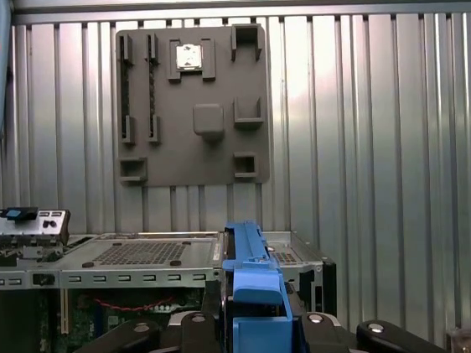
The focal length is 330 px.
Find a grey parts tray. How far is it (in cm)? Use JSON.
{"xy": [197, 96], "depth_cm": 45.7}
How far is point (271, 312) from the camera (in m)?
0.119
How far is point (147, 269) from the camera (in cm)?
29.1
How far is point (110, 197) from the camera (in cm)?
46.6
